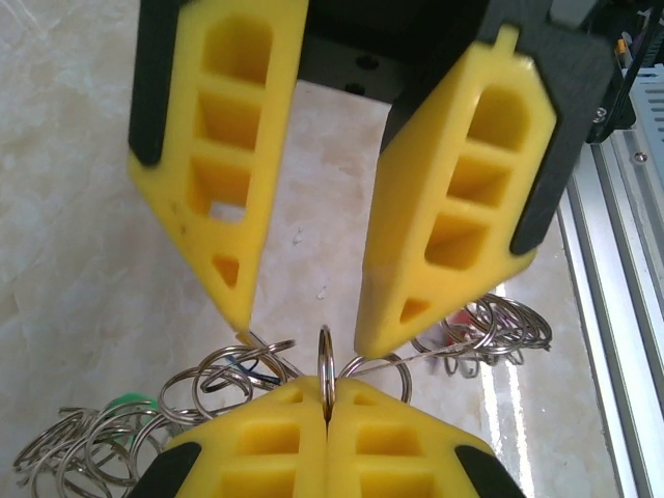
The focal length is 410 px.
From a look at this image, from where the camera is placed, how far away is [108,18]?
0.438 m

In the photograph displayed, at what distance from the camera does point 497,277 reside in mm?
79

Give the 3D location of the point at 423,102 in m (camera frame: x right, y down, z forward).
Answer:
(0.022, -0.033, 0.090)

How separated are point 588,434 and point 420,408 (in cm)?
11.5

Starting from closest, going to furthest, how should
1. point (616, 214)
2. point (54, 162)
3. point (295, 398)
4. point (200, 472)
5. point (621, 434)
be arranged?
point (200, 472) < point (295, 398) < point (621, 434) < point (616, 214) < point (54, 162)

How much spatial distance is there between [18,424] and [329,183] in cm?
29.9

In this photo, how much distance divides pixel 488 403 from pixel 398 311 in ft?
0.816

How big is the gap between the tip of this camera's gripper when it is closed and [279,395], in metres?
0.017

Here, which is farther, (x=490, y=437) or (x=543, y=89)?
(x=490, y=437)

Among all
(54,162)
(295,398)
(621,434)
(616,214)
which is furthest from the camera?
(54,162)

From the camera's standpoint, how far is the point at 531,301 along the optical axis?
31.0 centimetres

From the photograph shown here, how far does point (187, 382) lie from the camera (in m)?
0.301

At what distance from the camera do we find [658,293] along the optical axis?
309 millimetres

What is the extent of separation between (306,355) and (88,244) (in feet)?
0.680

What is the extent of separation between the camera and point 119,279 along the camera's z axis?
1.082 ft

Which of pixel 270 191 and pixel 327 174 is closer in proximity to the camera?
pixel 270 191

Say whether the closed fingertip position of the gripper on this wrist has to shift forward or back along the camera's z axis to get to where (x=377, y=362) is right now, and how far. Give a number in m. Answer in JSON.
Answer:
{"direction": "forward", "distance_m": 0.204}

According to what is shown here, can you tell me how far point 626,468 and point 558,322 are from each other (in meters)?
0.101

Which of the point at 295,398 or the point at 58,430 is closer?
the point at 295,398

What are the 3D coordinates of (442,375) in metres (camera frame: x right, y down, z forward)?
(0.085, 0.089, 0.294)

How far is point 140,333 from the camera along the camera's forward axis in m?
0.314

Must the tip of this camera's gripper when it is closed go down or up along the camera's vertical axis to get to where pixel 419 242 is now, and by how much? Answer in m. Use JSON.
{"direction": "up", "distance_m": 0.036}

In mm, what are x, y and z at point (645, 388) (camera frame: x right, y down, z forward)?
(227, 96, 286)

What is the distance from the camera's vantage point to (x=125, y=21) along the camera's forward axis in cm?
43.5

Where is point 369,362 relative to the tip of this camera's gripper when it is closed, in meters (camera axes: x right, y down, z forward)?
(0.032, 0.046, 0.204)

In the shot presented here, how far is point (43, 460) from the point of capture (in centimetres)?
27.9

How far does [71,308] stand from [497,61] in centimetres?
35.2
